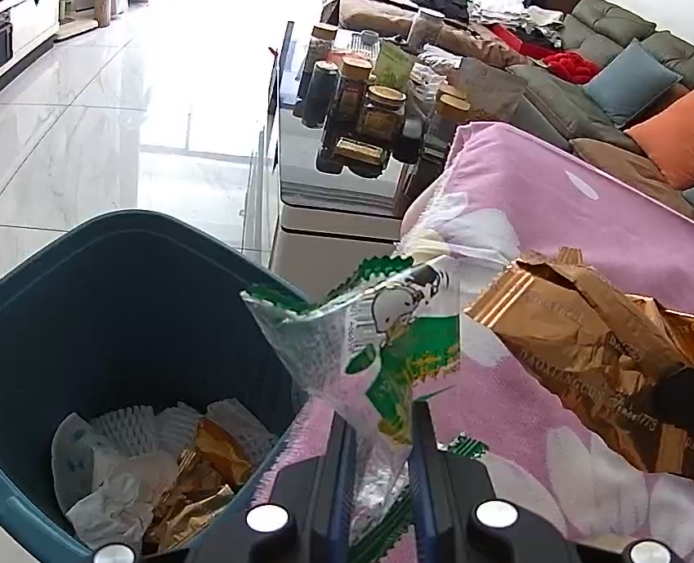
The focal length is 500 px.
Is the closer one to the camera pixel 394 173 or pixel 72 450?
pixel 72 450

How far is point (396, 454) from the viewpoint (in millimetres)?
102

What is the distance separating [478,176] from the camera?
1.072 ft

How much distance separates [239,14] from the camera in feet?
9.972

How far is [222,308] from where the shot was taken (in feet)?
1.006

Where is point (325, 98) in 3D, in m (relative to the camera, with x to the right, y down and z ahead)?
(-0.055, -0.439, 1.151)

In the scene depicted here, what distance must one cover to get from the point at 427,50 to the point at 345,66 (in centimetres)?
55.3

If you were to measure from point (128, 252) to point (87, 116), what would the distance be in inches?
66.72

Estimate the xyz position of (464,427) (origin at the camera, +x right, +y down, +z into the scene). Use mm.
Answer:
(43, 53, 175)

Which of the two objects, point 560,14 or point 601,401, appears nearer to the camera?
point 601,401

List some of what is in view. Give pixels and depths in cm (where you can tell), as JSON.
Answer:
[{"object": "pink table cloth", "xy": [660, 255], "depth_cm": 31.9}, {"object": "teal bin", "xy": [47, 320]}, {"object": "green-and-clear wrapper", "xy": [382, 353]}]

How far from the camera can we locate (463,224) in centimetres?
27.8

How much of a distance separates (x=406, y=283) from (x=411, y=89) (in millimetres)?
1066

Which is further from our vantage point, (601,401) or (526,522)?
(601,401)

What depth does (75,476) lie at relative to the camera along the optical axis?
0.256 m

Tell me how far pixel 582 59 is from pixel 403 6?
3.171 ft

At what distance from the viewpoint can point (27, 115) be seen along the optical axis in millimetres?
1563

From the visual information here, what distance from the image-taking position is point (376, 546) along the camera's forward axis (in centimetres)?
10.2
